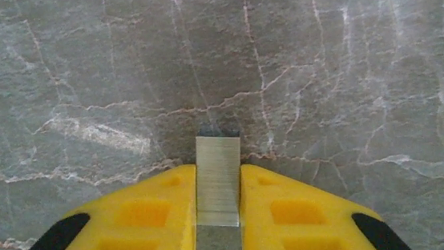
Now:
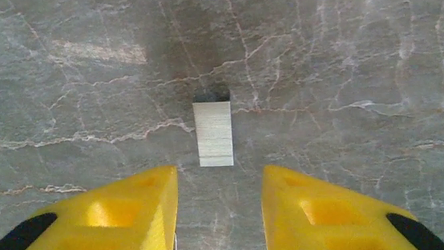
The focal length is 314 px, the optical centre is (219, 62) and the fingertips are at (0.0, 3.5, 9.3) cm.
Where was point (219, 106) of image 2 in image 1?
[227, 143]
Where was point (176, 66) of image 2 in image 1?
[183, 93]
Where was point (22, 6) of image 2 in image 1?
[31, 13]
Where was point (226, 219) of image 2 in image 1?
out of view
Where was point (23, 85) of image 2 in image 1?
[10, 102]
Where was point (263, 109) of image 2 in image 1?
[278, 156]
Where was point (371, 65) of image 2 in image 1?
[406, 109]
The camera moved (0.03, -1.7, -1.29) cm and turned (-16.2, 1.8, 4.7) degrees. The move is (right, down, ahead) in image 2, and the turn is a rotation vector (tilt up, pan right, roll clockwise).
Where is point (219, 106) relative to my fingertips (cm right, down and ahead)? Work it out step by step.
In image 1: (227, 143)
Lens distortion: small
Without the rotation = (227, 143) rotated by (16.2, -1.8, -4.7) degrees = (220, 52)
Parallax in y = 52 - 106 = -54 px
Pixels from centre = 52 - 62 = -10 px
Depth = (focal length × move down - pixels from centre × move ahead) / parallax = (314 × (-1.7) - (-10) × (-1.29)) / (-54) = (-533.8 - 12.9) / (-54) = -546.7 / (-54) = 10.1 cm
Right of the camera = (x - centre x) × depth / focal length = (219 - 219) × 10.1 / 314 = 0.0 cm
Down from the camera = (y - centre y) × depth / focal length = (106 - 62) × 10.1 / 314 = 1.4 cm
Offset = (right, down, depth) - fingertips = (0.0, 1.4, 10.1) - (0.0, 3.5, 9.3) = (0.0, -2.1, 0.8) cm
Between the fingers? no
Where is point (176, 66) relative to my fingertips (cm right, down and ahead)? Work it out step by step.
In image 1: (183, 93)
Lens distortion: small
Without the rotation = (183, 93) rotated by (16.2, -1.8, -4.7) degrees = (171, 7)
Parallax in y = 7 - 66 = -59 px
Pixels from centre = 7 - 62 = -55 px
Depth = (focal length × move down - pixels from centre × move ahead) / parallax = (314 × (-1.7) - (-55) × (-1.29)) / (-59) = (-533.8 - 70.95) / (-59) = -604.75 / (-59) = 10.2 cm
Right of the camera = (x - centre x) × depth / focal length = (176 - 219) × 10.2 / 314 = -1.4 cm
Down from the camera = (y - centre y) × depth / focal length = (66 - 62) × 10.2 / 314 = 0.1 cm
Offset = (right, down, depth) - fingertips = (-1.4, 0.1, 10.2) - (0.0, 3.5, 9.3) = (-1.4, -3.4, 0.9) cm
Between the fingers? no
